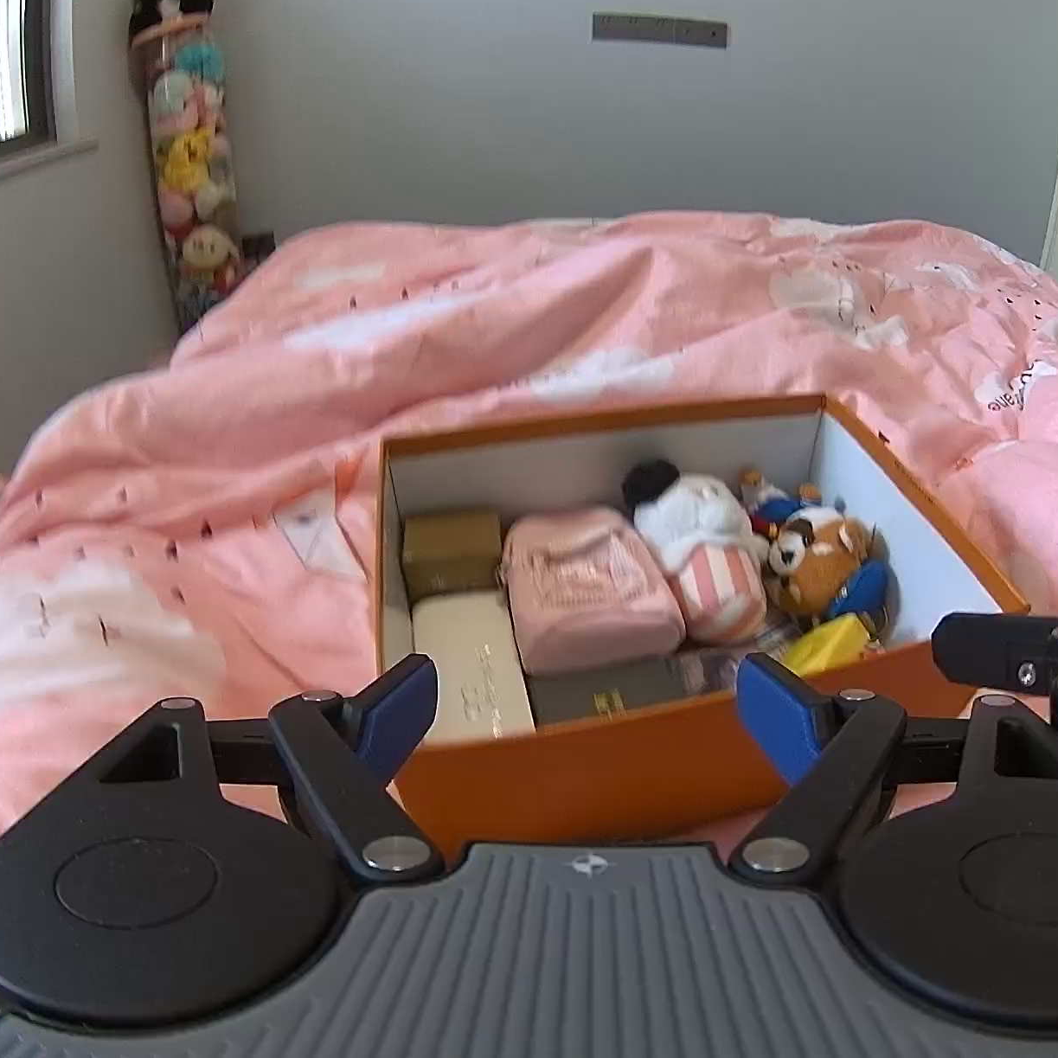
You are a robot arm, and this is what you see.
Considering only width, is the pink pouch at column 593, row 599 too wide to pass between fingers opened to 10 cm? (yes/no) No.
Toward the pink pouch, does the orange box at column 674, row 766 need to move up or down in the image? Up.
